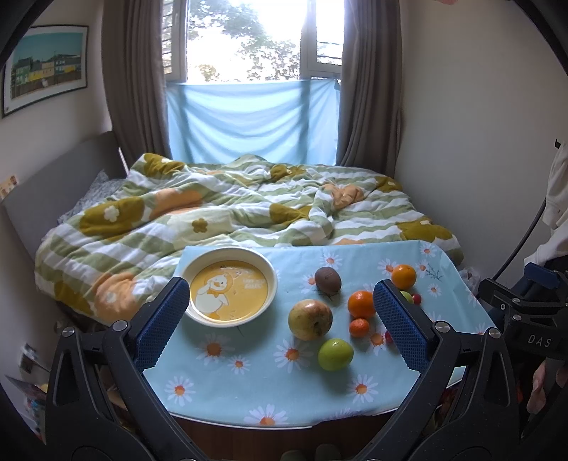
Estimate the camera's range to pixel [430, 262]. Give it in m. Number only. 0.473
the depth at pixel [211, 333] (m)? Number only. 0.337
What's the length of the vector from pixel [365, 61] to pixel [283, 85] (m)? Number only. 0.611
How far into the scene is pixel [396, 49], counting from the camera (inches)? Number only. 39.8
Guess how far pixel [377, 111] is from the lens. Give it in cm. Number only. 132.7
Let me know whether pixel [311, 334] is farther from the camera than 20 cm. yep
